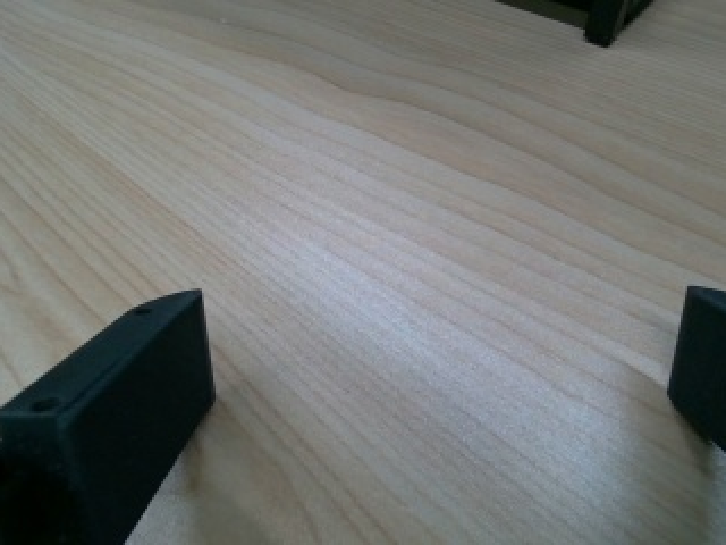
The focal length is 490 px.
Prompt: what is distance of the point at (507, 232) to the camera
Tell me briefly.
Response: Depth: 0.106 metres.

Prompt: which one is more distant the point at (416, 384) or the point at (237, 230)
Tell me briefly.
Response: I think the point at (237, 230).

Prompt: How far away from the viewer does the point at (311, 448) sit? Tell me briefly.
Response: It's roughly 0.081 metres from the lens.

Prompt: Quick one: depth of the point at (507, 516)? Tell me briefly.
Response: Roughly 0.072 metres.

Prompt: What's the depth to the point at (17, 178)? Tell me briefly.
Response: About 0.121 metres.

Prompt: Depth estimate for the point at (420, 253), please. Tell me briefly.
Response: Maybe 0.103 metres.

